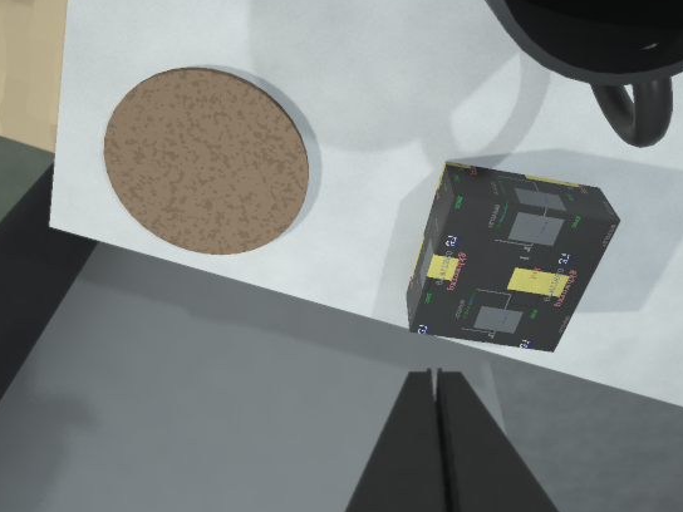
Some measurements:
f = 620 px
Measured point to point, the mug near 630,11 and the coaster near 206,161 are 171 millimetres apart.
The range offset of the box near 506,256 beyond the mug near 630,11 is 77 millimetres.
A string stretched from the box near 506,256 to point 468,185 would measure 35 millimetres.
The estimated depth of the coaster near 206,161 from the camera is 271 millimetres.
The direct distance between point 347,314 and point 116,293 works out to 297 millimetres.
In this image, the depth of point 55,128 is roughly 271 millimetres.
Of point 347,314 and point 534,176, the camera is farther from point 347,314.
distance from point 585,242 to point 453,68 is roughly 91 millimetres
